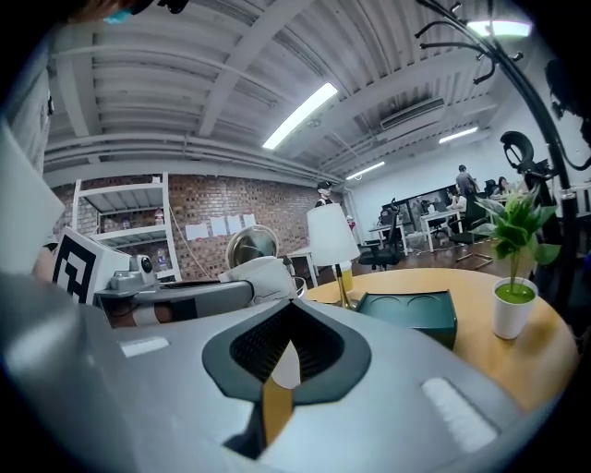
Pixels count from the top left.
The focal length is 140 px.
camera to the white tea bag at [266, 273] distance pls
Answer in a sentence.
In camera coordinates, the white tea bag at [266, 273] has a depth of 0.5 ft.

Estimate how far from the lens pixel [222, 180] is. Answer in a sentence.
Along the camera's viewing axis, pixel [222, 180] is 7.2 ft out.

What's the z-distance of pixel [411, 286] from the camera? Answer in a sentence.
Measured from the camera, pixel [411, 286] is 1.5 ft away.

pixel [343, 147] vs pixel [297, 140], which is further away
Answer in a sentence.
Of pixel [343, 147] and pixel [297, 140], the one farther from the camera is pixel [343, 147].

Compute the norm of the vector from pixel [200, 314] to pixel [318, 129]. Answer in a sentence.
The direct distance between pixel [200, 314] and pixel [318, 129] works out to 9.2 ft.

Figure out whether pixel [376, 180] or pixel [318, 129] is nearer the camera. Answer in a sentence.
Weighing pixel [318, 129] against pixel [376, 180] for camera distance, the nearer is pixel [318, 129].

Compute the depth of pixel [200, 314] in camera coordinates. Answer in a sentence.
From the lens, pixel [200, 314] is about 0.3 ft away.

